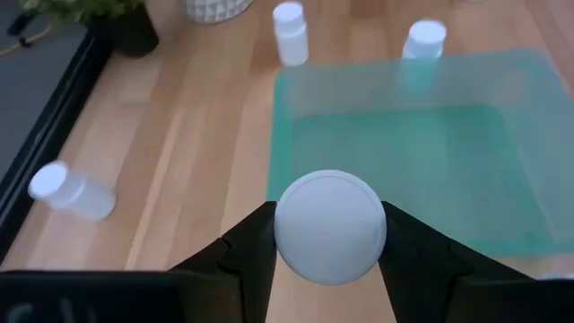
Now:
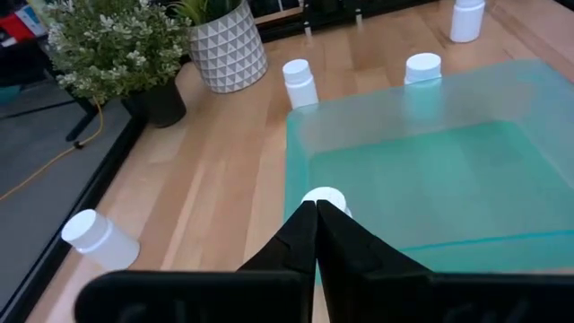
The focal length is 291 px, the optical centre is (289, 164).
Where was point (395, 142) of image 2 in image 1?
[383, 113]
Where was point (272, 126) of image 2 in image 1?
[257, 74]
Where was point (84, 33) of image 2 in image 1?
out of view
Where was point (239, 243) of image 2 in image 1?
[218, 205]
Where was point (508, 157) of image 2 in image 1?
[485, 146]
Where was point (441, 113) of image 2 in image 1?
[434, 91]
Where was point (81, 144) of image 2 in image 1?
[28, 42]
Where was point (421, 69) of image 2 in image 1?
[424, 42]
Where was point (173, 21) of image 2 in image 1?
out of view
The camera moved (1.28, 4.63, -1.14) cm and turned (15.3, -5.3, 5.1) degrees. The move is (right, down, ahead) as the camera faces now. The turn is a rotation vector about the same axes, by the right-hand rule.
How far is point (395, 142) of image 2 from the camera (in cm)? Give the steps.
Same point in image 1: (383, 113)
Lens distortion: small
Without the rotation = (383, 113) rotated by (-15.3, 5.3, -5.1) degrees = (411, 181)
Parallax in y = 181 - 142 = 39 px
Pixels from centre = 181 - 164 = 17 px
Depth = (focal length × move down - pixels from centre × move ahead) / parallax = (291 × 4.63 - 17 × (-1.14)) / 39 = (1347.33 - (-19.38)) / 39 = 1366.71 / 39 = 35.0 cm
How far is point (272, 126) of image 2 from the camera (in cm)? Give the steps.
Same point in image 1: (257, 74)
Lens distortion: small
Without the rotation = (257, 74) rotated by (-15.3, 5.3, -5.1) degrees = (281, 157)
Parallax in y = 157 - 126 = 31 px
Pixels from centre = 157 - 164 = -7 px
Depth = (focal length × move down - pixels from centre × move ahead) / parallax = (291 × 4.63 - (-7) × (-1.14)) / 31 = (1347.33 - 7.98) / 31 = 1339.35 / 31 = 43.2 cm
